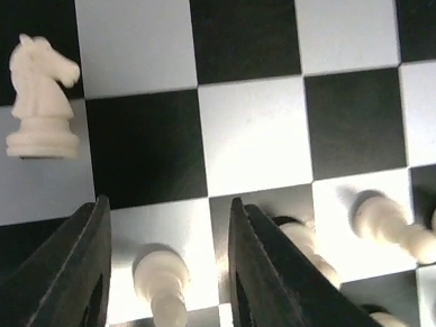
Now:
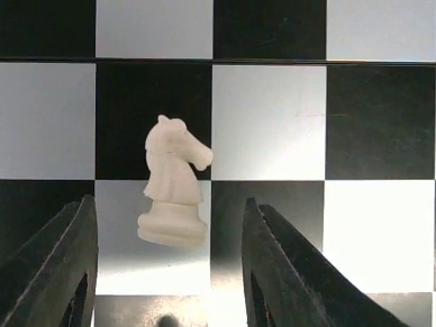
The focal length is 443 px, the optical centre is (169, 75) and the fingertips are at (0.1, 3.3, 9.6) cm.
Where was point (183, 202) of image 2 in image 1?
[50, 114]
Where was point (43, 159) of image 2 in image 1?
out of view
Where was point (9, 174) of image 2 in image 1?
out of view
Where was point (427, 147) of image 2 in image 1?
[292, 46]
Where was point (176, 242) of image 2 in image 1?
[46, 152]
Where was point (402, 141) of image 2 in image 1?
[268, 41]
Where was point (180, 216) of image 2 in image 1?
[48, 129]
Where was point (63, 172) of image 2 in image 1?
out of view
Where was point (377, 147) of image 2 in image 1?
[244, 50]
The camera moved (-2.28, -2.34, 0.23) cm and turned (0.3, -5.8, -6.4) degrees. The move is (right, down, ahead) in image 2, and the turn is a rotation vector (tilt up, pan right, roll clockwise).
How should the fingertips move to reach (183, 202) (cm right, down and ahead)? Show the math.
Match in image 1: (50, 114)
Lens distortion: small
Without the rotation = (50, 114) rotated by (-0.3, 5.8, 6.4) degrees = (93, 105)
Disparity in y = 105 - 202 = -97 px
Pixels from centre = 105 - 75 = 30 px
Depth = (focal length * move down - pixels from centre * move ahead) / disparity = (443 * (-2.34) - 30 * 0.23) / (-97) = (-1036.62 - 6.9) / (-97) = -1043.52 / (-97) = 10.8 cm
Right of the camera = (x - centre x) * depth / focal length = (183 - 169) * 10.8 / 443 = 0.3 cm
Down from the camera = (y - centre y) * depth / focal length = (202 - 75) * 10.8 / 443 = 3.1 cm
From the fingertips = (right, down, depth) - fingertips = (0.3, 3.1, 10.8) - (0.1, 3.3, 9.6) = (0.2, -0.2, 1.2) cm
If I closed now, would that point be between the fingertips? maybe
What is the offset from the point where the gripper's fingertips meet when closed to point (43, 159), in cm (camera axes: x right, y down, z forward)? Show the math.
Match in image 1: out of view, so can't triangulate
Depth by eye ~ 11.9 cm
Right of the camera = (x - centre x) * depth / focal length = (43 - 169) * 11.9 / 443 = -3.4 cm
Down from the camera = (y - centre y) * depth / focal length = (159 - 75) * 11.9 / 443 = 2.3 cm
From the fingertips = (right, down, depth) - fingertips = (-3.4, 2.3, 11.9) - (0.1, 3.3, 9.6) = (-3.5, -1.0, 2.3) cm
If I closed now, would that point be between the fingertips? no
